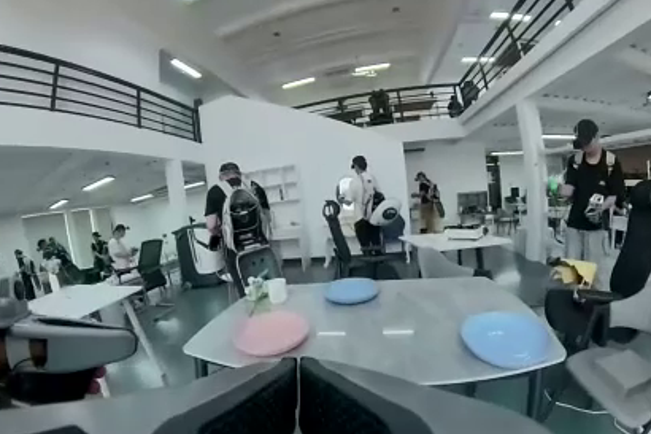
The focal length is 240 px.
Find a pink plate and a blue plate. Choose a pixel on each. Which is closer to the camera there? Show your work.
Pink plate: at (278, 331), depth: about 79.9 cm
Blue plate: at (354, 290), depth: about 105.6 cm
Depths: 79.9 < 105.6
Closer: pink plate
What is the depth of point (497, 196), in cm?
551.0
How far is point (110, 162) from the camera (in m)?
3.630
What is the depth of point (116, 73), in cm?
293.6
